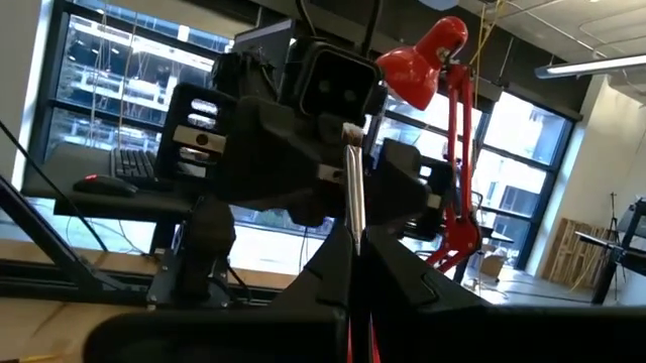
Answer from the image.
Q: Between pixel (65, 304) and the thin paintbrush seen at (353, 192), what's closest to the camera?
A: thin paintbrush seen at (353, 192)
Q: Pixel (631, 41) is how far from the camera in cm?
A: 349
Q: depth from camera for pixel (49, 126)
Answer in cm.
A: 301
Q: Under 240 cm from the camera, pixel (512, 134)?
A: no
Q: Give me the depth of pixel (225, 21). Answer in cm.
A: 321
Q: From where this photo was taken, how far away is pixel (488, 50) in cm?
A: 391
